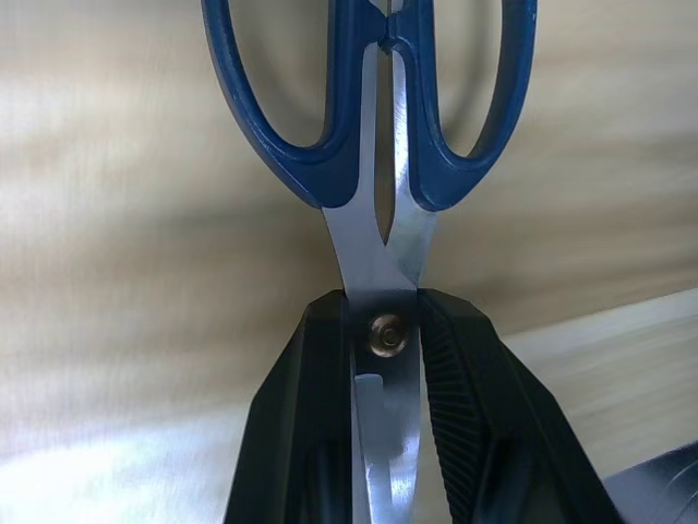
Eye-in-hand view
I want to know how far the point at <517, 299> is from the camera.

138 mm

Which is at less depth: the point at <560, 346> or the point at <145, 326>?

The point at <145, 326>

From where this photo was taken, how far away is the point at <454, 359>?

73 mm

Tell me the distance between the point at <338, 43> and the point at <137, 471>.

111 mm

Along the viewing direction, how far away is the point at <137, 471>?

106 mm

